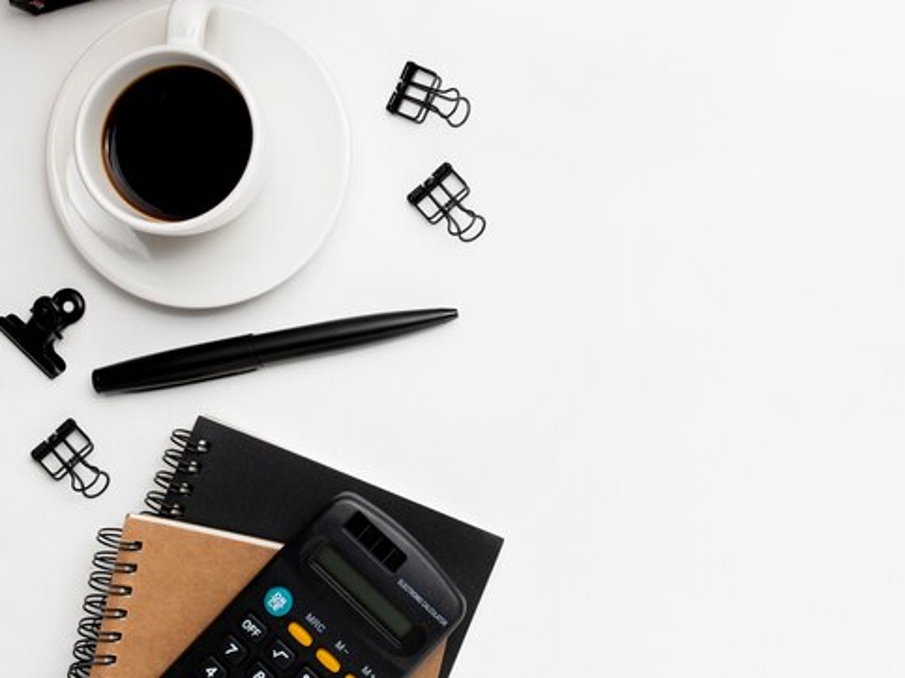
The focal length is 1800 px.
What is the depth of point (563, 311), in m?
0.710
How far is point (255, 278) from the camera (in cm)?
67.1
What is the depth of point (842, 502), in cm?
72.4
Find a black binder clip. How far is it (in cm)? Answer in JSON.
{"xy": [428, 98], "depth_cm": 69.8}
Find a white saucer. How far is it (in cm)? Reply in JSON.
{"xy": [272, 210], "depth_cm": 67.2}
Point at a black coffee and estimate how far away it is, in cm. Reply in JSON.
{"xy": [177, 141], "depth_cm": 65.8}
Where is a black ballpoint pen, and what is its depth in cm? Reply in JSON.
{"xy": [257, 351], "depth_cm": 68.3}
